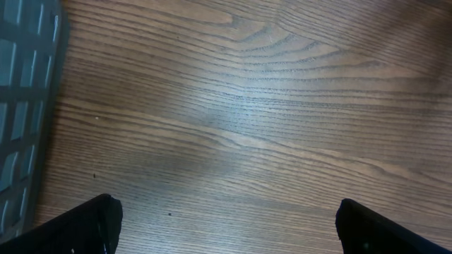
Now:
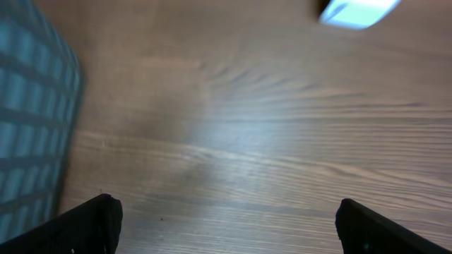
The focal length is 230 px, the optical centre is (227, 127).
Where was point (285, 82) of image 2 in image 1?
[337, 55]
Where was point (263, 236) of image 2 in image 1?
[285, 237]
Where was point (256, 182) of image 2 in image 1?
[285, 177]
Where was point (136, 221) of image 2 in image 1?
[139, 215]
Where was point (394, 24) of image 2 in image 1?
out of view
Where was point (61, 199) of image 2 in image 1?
[44, 185]
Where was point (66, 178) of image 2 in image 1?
[47, 158]
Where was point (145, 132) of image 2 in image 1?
[152, 106]
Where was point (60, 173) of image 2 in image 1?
[38, 156]
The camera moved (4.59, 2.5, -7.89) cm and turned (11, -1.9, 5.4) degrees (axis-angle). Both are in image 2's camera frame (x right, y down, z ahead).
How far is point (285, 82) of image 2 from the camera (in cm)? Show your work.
In image 1: (337, 55)
Lens distortion: small
Corrected for the turn = (337, 55) rotated by (-11, 1.9, -5.4) degrees = (336, 91)
Disparity in x = 336 - 285 = 51 px
Pixels from centre = 336 - 227 = 109 px
Depth = (focal length * move right - pixels from centre * move ahead) / disparity = (230 * 4.59 - 109 * (-7.89)) / 51 = (1055.7 - (-860.01)) / 51 = 1915.71 / 51 = 37.6 cm
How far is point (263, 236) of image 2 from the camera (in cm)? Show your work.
In image 1: (285, 237)
Lens distortion: small
Corrected for the turn = (285, 237) rotated by (-11, 1.9, -5.4) degrees = (315, 292)
Disparity in y = 292 - 236 = 56 px
Pixels from centre = 292 - 127 = 165 px
Depth = (focal length * move down - pixels from centre * move ahead) / disparity = (230 * 2.5 - 165 * (-7.89)) / 56 = (575 - (-1301.85)) / 56 = 1876.85 / 56 = 33.5 cm
